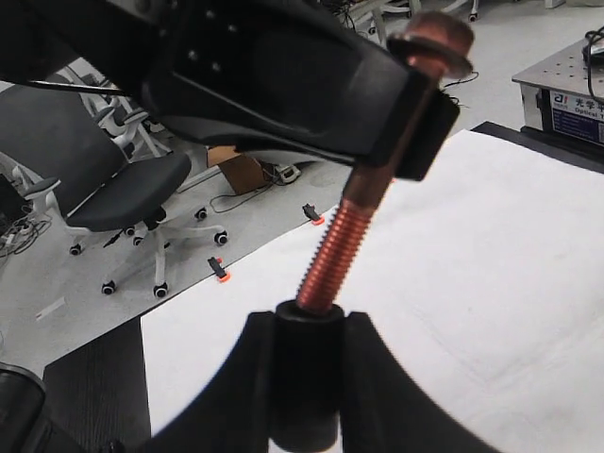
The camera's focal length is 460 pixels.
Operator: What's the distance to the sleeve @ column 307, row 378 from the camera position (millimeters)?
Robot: 104
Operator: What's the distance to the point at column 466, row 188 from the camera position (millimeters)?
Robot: 648
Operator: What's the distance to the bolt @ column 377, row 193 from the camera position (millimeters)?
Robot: 105
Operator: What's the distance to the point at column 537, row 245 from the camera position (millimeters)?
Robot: 514
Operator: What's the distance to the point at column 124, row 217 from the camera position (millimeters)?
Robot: 1917
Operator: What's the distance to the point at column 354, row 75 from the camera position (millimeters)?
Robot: 103
